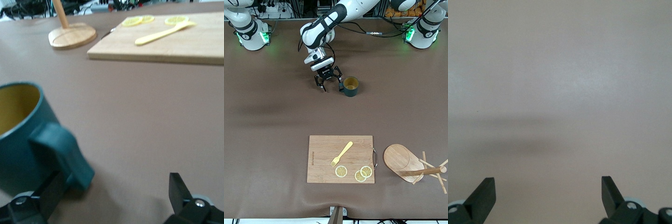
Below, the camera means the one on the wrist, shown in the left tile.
is the cup at pixel [5, 135] more right than the gripper fingers
True or false? False.
I'd like to know the vertical offset, gripper frame, from my fingers' line to the cup at pixel [5, 135]. It's 2.1 in up.
